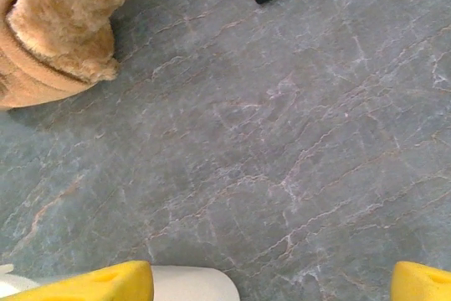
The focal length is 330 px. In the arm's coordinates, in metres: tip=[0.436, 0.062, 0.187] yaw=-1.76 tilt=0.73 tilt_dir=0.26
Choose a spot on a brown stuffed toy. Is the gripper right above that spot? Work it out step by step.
Brown stuffed toy: pixel (56, 35)
Spot straight below the gripper: (352, 240)
Gap right in the picture: about -0.227 m
Gap up in the picture: about 0.168 m
Picture right, in the arm's axes = (cos(yaw), sin(yaw)) = (cos(-1.76), sin(-1.76)) = (-0.188, -0.982)
Picture up, in the arm's axes = (-sin(yaw), cos(yaw)) = (0.982, -0.188)
Move = gap right * picture right + gap up * picture up = -0.227 * (-0.188, -0.982) + 0.168 * (0.982, -0.188) = (0.208, 0.191) m
Target = tip + move = (0.436, 0.062) + (0.208, 0.191) = (0.644, 0.253) m
Length of the move = sqrt(0.208^2 + 0.191^2) = 0.282 m
Lined up (within 0.02 m)? 0.282 >= 0.02, so no
